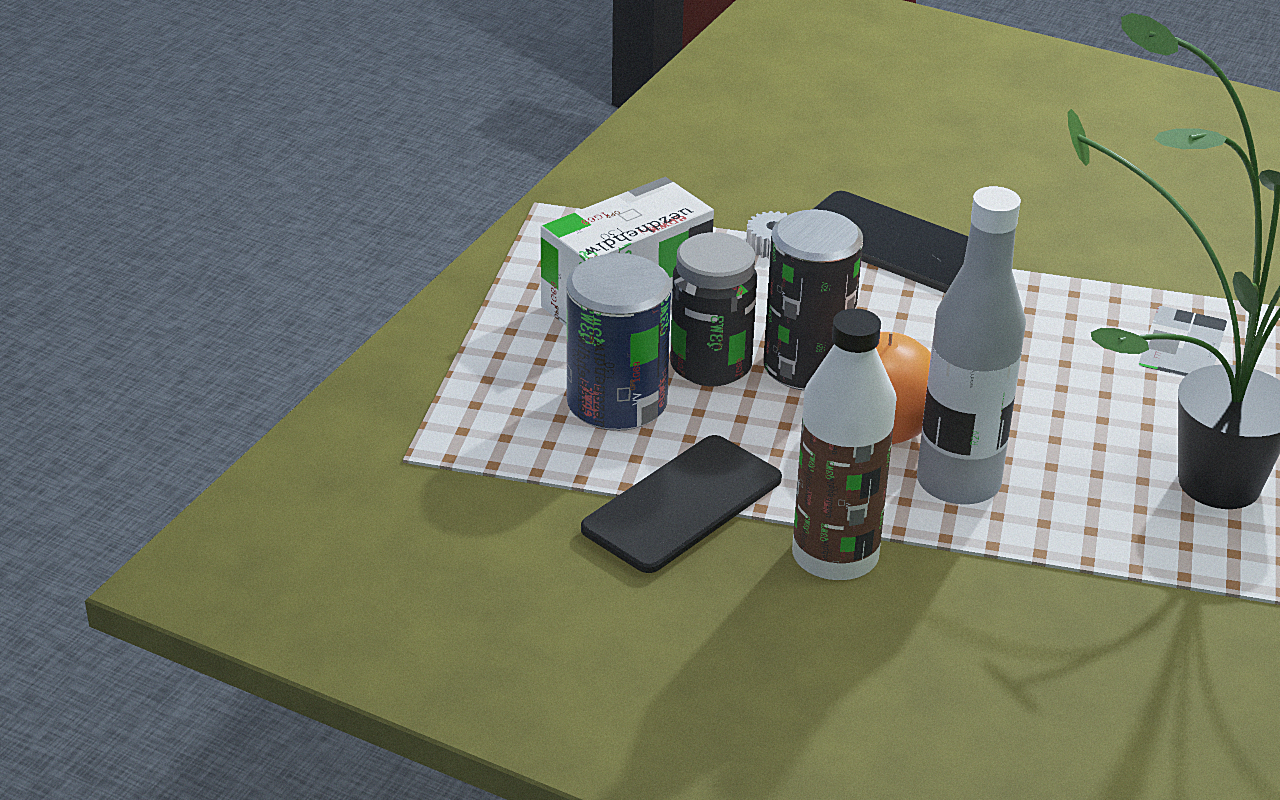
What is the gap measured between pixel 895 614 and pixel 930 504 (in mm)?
115

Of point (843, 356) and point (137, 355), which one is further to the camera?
point (137, 355)

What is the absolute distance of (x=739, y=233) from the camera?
1.801 m

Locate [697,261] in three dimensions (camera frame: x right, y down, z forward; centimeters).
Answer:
(4.1, -10.0, 158.1)

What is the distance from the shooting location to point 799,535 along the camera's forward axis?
1.463m

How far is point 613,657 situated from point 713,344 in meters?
0.293

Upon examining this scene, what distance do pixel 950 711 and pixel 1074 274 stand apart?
20.35 inches

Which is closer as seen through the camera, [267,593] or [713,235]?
[267,593]

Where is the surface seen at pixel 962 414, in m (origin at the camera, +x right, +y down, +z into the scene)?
(0.218, 0.010, 1.483)

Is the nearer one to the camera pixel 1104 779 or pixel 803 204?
pixel 1104 779

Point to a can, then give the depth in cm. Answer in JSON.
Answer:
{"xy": [808, 291], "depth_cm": 157.3}

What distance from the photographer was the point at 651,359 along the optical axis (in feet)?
5.105

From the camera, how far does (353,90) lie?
3.517 m

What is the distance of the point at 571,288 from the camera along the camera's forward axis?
5.057 feet

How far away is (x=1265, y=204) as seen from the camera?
185.7 centimetres

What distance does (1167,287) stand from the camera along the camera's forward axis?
1754 millimetres

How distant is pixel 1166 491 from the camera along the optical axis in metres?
1.545

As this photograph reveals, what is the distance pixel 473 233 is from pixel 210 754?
105.9 cm
